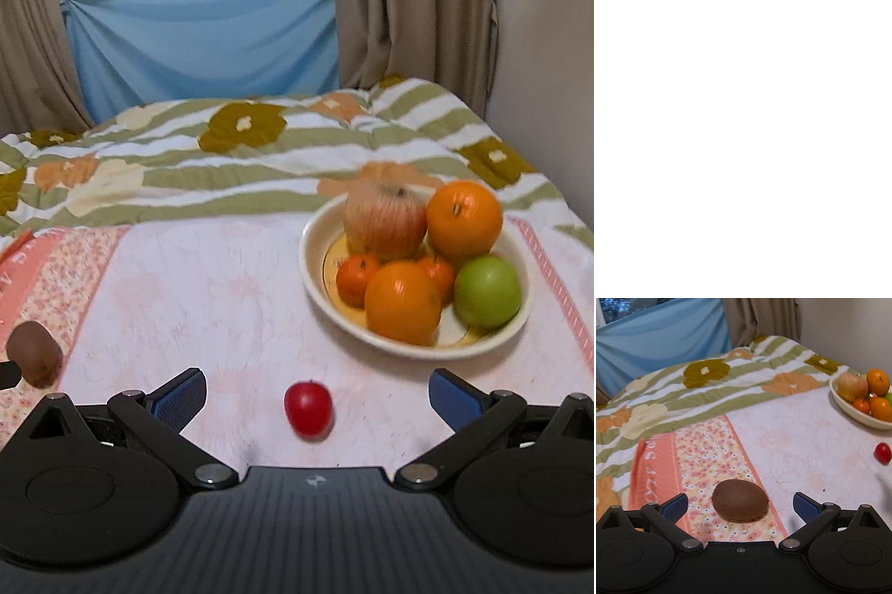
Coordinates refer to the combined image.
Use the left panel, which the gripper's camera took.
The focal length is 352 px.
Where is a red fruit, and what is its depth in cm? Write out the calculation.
Pixel: (308, 409)
Opposite edges: (285, 416), (334, 407)
Apparent span = √((334 − 285)² + (416 − 407)²) = 50 px
Physical span ≈ 3.0 cm
Distance = focal length × physical span / apparent span = 352 × 3.0 / 50 = 21.1 cm
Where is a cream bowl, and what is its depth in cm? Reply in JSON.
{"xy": [314, 272], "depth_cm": 28.0}
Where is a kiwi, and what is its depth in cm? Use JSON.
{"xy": [34, 353], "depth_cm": 21.8}
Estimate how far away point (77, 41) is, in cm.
96.6
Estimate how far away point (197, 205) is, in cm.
71.0
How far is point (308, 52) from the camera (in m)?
1.218
